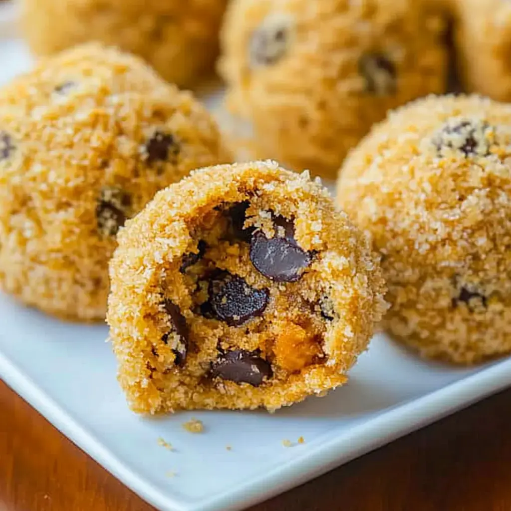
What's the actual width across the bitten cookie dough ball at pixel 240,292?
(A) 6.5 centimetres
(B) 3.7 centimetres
B
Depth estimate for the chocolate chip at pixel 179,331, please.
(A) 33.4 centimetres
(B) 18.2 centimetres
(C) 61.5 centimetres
B
